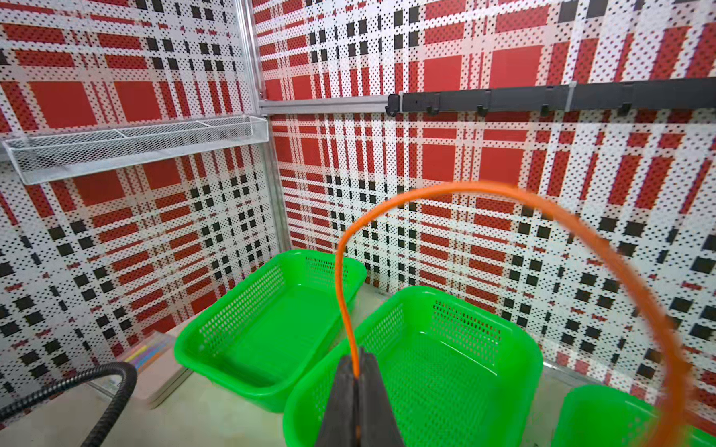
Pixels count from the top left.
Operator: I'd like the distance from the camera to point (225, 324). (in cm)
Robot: 57.9 cm
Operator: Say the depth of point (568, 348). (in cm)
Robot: 54.0 cm
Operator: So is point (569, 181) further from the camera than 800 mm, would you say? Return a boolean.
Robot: false
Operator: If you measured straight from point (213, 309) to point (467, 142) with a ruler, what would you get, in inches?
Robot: 23.6 in
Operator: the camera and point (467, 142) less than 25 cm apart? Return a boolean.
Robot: false
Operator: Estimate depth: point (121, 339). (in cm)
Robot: 62.6 cm
